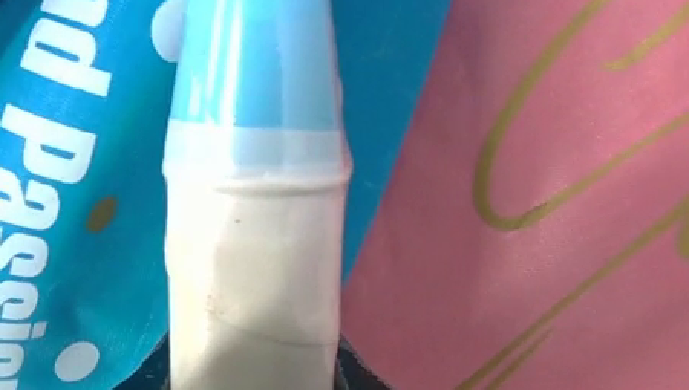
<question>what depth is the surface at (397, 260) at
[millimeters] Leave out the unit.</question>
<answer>151</answer>
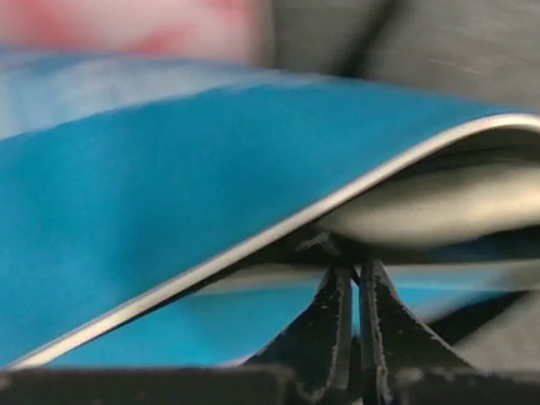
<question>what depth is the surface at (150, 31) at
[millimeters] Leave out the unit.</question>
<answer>211</answer>
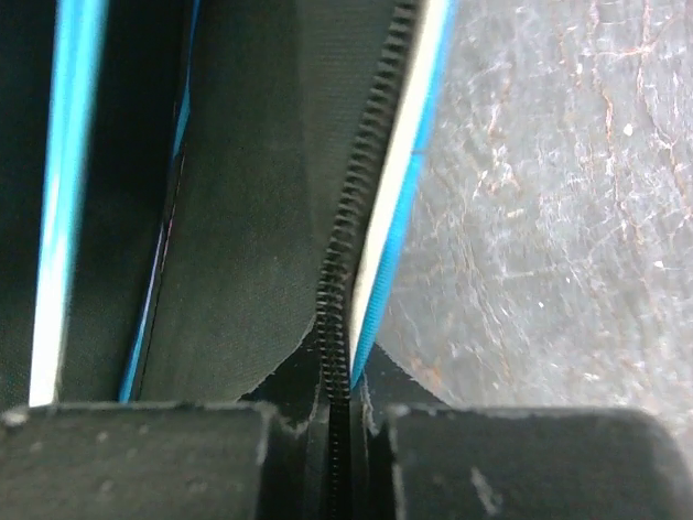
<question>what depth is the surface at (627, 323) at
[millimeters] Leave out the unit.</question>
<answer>337</answer>
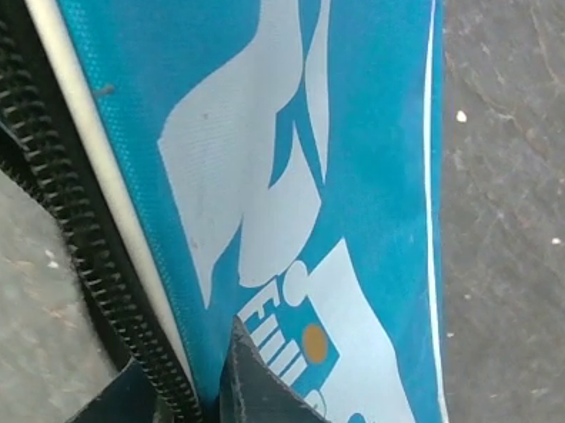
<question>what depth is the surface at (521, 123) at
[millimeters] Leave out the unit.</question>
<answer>417</answer>
